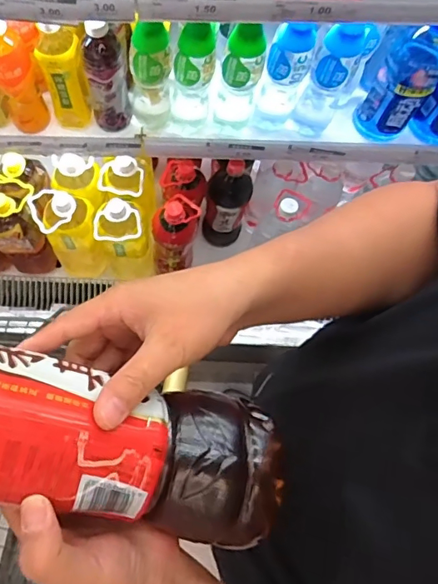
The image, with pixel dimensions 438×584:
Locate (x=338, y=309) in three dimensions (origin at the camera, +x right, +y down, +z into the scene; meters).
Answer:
(0.093, 0.010, 0.413)

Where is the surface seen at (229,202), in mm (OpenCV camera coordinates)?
(17, -198, 1013)

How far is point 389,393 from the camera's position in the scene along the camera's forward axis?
340 millimetres

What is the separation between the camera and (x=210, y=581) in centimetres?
35.0

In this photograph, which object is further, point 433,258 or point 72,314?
point 433,258

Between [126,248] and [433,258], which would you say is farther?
[126,248]

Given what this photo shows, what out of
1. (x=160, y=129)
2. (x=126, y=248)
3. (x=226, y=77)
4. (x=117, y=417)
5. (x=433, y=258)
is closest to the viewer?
(x=117, y=417)

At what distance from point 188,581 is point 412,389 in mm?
187

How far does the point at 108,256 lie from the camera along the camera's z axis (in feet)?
3.228

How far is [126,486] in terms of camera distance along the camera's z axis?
290 mm

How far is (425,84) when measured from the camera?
0.687 m

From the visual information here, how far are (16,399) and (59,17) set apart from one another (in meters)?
0.474

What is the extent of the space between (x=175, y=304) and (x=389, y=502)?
0.558 ft

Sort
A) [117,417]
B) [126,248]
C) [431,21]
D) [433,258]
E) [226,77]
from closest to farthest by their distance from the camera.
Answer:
[117,417]
[433,258]
[431,21]
[226,77]
[126,248]

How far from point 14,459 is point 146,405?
8.4 cm

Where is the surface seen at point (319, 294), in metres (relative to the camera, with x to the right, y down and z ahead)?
(0.073, -0.002, 0.383)

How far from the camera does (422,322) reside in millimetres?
341

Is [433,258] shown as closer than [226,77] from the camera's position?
Yes

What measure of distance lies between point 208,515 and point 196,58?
1.829 feet

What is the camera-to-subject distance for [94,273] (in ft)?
3.563

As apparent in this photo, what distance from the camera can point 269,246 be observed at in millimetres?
361

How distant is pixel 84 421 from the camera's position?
0.911 feet

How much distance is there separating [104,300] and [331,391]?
18.9 cm
